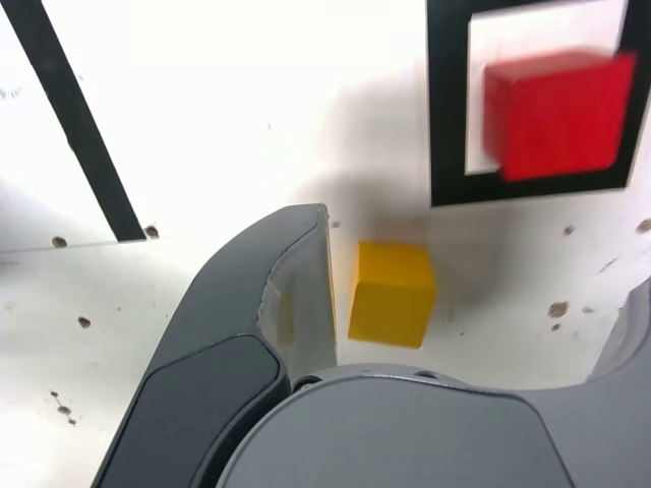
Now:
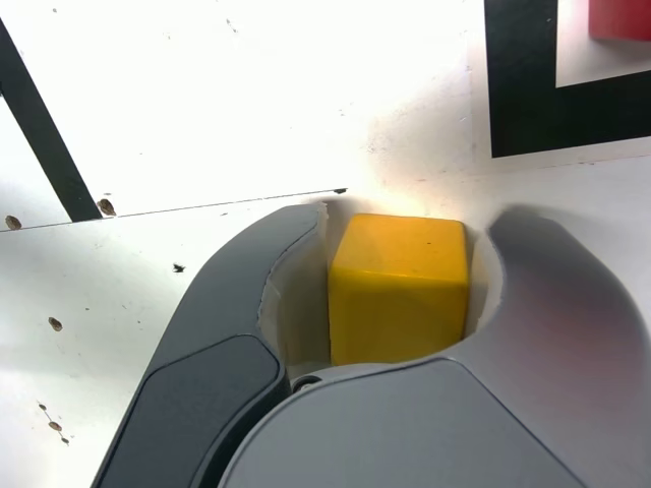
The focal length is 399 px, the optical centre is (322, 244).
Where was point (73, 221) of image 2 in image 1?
[119, 241]
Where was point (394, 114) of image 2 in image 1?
[373, 181]
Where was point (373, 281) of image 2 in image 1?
[367, 286]
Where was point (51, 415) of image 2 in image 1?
[62, 400]
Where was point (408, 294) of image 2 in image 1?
[386, 293]
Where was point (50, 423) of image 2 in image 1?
[59, 408]
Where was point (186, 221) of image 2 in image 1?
[219, 242]
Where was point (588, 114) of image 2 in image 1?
[482, 188]
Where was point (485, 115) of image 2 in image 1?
[427, 185]
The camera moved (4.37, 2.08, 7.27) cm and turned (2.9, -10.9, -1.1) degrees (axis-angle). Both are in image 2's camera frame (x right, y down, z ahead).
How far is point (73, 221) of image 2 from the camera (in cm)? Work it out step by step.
Match in image 1: (119, 241)
Lens distortion: small
Corrected for the turn = (119, 241) rotated by (-2.9, 10.9, 1.1) degrees = (207, 258)
Shift in x = 207 - 73 = 134 px
Pixels from centre = 207 - 322 = -115 px
Depth = (focal length * move right - pixels from centre * move ahead) / shift = (399 * 4.37 - (-115) * 7.27) / 134 = (1743.63 - (-836.05)) / 134 = 2579.68 / 134 = 19.3 cm
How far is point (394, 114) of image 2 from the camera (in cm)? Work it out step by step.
Match in image 1: (373, 181)
Lens distortion: small
Corrected for the turn = (373, 181) rotated by (-2.9, 10.9, 1.1) degrees = (454, 201)
Shift in y = 201 - 114 = 87 px
Pixels from centre = 201 - 244 = -43 px
Depth = (focal length * move down - pixels from centre * move ahead) / shift = (399 * 2.08 - (-43) * 7.27) / 87 = (829.92 - (-312.61)) / 87 = 1142.53 / 87 = 13.1 cm
